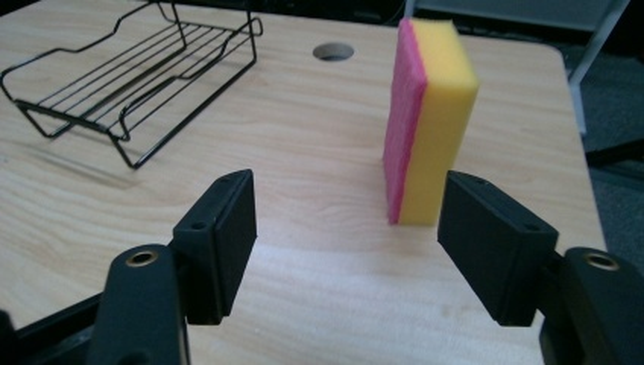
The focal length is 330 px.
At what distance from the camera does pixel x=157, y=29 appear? Its depth is about 18.3 inches.
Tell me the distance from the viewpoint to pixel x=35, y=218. Its depth is about 9.6 inches.
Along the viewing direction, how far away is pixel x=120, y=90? About 14.1 inches.
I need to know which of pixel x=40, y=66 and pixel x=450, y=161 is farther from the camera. I think pixel x=40, y=66.
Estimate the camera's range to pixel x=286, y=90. The depth is 13.6 inches.
